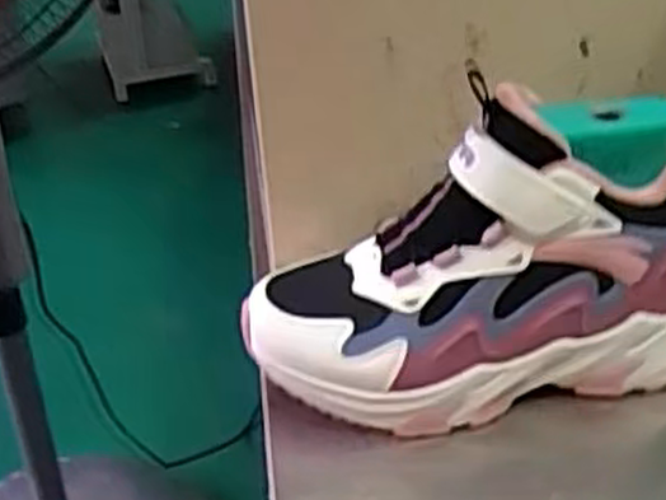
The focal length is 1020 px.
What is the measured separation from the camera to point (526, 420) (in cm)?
51.0

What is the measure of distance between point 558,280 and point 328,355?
112 mm

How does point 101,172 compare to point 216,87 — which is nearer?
point 101,172

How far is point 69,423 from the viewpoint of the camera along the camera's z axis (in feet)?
4.451

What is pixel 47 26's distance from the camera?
2.802 feet

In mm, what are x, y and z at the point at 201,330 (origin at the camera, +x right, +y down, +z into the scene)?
(-247, 150, 1905)

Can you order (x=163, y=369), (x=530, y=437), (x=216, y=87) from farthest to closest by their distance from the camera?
1. (x=216, y=87)
2. (x=163, y=369)
3. (x=530, y=437)

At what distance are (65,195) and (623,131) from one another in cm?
170.1

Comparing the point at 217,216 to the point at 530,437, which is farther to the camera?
the point at 217,216

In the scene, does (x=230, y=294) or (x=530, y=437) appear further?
(x=230, y=294)

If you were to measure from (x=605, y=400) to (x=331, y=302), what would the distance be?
0.144 m

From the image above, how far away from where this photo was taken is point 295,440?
498 mm

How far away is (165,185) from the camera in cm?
205.8

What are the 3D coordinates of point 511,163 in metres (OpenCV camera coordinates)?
(0.080, -0.039, 0.459)

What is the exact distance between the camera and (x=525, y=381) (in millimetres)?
491

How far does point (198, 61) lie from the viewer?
8.406 ft

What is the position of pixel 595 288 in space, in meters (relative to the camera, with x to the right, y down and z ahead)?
(0.121, 0.018, 0.477)

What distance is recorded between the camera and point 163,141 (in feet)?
7.012

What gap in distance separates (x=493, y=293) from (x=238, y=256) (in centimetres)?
154.3

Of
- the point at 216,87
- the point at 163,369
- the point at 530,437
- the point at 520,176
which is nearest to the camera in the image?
the point at 520,176

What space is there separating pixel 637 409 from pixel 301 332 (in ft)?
0.557

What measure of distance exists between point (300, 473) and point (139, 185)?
1.625 m

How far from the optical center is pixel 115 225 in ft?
6.563
